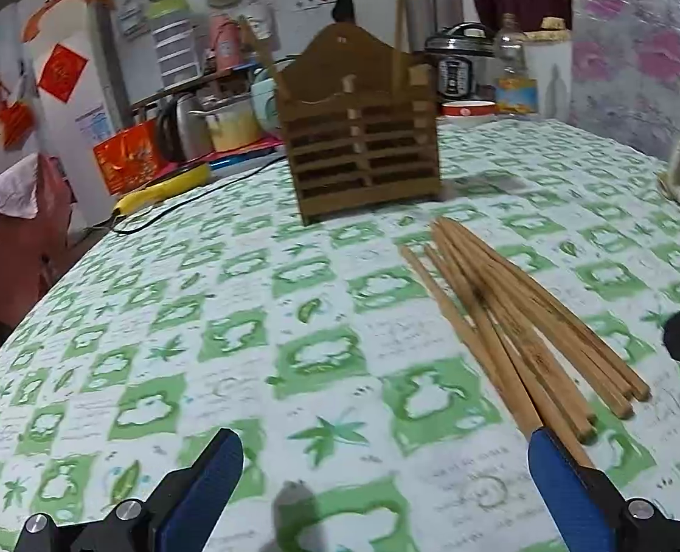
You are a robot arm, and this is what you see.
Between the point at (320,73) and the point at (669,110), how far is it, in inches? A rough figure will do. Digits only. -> 25
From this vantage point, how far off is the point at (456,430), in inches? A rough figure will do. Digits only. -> 5
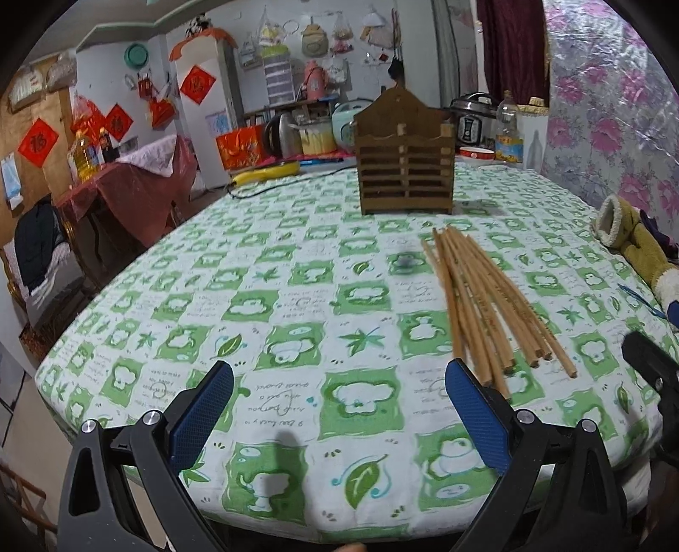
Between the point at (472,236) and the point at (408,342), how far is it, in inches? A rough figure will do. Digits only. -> 8
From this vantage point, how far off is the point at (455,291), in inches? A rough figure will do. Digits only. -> 8
